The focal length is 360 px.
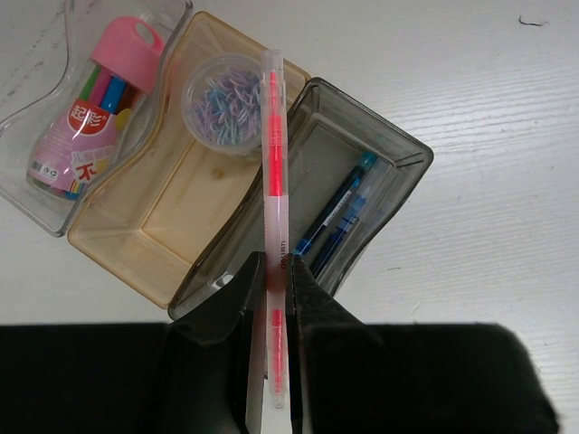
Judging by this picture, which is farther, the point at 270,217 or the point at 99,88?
the point at 99,88

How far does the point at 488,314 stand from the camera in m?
0.248

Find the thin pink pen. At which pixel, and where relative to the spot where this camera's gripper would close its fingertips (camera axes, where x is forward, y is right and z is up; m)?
(274, 163), offset (-0.020, -0.001, 0.038)

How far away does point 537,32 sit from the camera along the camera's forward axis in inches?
9.21

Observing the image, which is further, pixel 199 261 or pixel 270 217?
pixel 199 261

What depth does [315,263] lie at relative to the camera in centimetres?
25.4

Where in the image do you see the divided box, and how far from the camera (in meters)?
(409,159), 0.213 meters

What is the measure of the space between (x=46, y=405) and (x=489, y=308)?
275 millimetres

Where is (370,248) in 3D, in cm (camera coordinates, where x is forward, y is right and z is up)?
(25.6, 5.7, -1.9)

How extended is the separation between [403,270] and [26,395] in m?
0.247

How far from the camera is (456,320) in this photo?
0.823 feet

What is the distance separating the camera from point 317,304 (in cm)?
9.0

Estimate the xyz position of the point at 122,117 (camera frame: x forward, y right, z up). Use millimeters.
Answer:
(243, -117, 73)

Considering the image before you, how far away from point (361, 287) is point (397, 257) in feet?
0.112

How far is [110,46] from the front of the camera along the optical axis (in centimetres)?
22.6

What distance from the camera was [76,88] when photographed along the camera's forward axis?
232 mm

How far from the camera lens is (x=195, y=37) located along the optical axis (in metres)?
0.201

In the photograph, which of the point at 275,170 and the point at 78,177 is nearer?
the point at 275,170

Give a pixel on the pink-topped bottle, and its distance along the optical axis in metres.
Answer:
(90, 117), 0.230 metres

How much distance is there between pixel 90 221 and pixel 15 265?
0.422 feet
